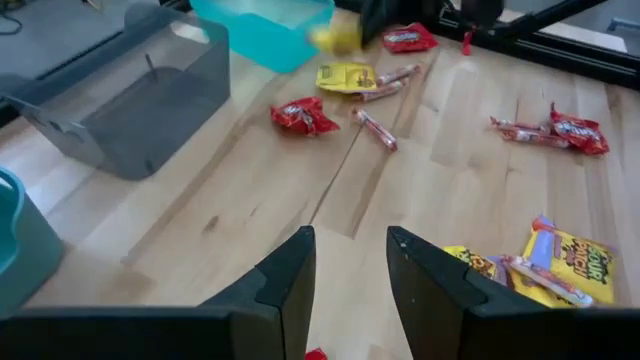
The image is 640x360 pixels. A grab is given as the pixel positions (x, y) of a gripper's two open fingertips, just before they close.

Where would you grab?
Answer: [[549, 106], [559, 149]]

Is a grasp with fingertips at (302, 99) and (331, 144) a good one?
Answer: Yes

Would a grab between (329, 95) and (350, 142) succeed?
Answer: No

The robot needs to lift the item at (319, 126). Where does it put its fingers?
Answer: [[291, 97], [303, 147]]

